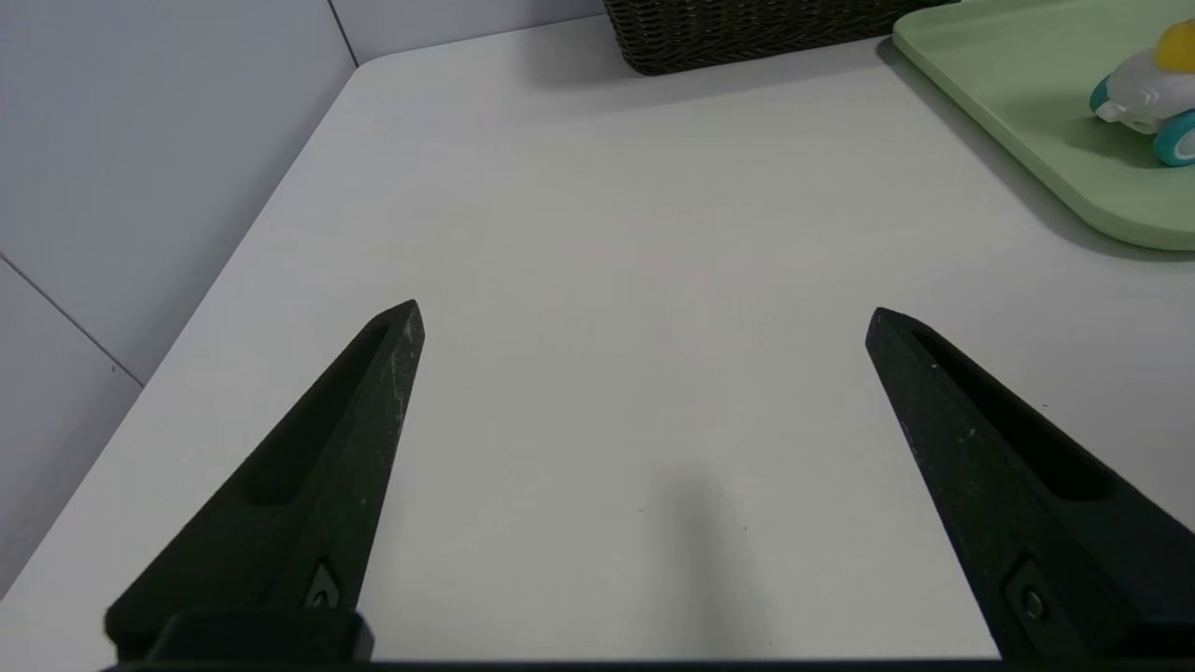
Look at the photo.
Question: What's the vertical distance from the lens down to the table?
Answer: The camera is at 180 mm.

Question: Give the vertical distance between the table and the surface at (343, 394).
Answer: Its height is 116 mm.

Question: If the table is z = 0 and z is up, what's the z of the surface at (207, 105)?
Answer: It's 63 mm up.

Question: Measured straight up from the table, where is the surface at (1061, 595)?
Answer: Its height is 100 mm.

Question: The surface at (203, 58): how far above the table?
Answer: Its height is 84 mm.

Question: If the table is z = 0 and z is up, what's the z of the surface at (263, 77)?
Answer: It's 51 mm up.

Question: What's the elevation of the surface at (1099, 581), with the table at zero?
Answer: It's 107 mm up.

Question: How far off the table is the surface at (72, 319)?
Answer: Its height is 37 mm.

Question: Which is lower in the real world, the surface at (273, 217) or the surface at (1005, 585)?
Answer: It's the surface at (273, 217).

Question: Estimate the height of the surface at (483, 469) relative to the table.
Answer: It's 0 mm up.

